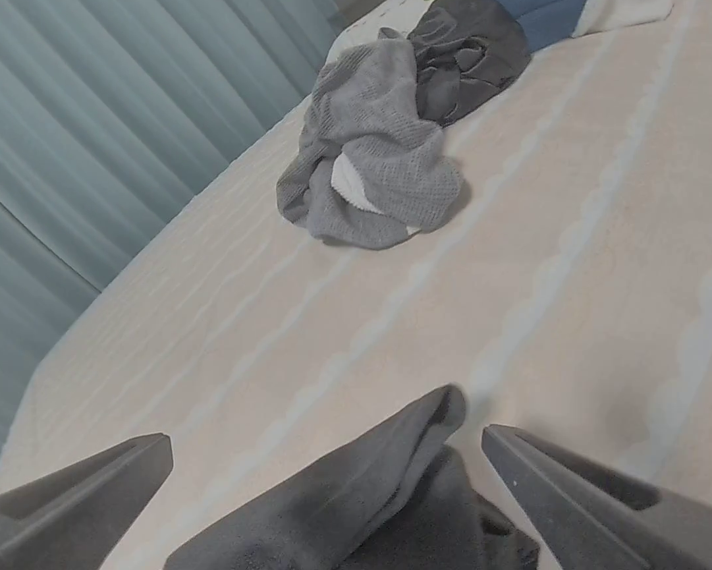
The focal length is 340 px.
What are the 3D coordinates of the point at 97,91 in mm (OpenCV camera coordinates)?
(-945, -714, 929)

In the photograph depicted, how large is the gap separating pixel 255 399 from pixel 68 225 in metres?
1.393

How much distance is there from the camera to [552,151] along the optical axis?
0.725ft

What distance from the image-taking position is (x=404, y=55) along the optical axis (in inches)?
11.12

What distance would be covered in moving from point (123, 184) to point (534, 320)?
1434 mm

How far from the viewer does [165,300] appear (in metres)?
0.479

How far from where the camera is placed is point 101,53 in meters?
0.875

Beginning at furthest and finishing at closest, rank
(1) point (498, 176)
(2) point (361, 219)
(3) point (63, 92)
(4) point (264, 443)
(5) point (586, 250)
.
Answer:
(3) point (63, 92), (2) point (361, 219), (1) point (498, 176), (4) point (264, 443), (5) point (586, 250)

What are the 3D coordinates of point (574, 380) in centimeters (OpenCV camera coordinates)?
(9.2, 4.0, 12.9)

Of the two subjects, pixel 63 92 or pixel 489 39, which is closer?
pixel 489 39

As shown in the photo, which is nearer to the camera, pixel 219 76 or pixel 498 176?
pixel 498 176

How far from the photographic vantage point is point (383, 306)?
0.715ft

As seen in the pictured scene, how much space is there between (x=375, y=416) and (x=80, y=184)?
4.737 feet

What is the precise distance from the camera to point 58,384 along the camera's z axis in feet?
1.887

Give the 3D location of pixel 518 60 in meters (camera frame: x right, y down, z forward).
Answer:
(0.185, -0.242, 0.316)

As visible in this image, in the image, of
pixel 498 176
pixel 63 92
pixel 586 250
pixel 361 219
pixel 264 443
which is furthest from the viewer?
pixel 63 92

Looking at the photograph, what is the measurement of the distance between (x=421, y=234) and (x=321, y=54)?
57.71 inches

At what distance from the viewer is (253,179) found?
644mm

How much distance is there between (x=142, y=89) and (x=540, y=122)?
1.353 metres

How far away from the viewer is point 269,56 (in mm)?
1189

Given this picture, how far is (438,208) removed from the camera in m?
0.226

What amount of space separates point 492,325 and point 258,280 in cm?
23.9
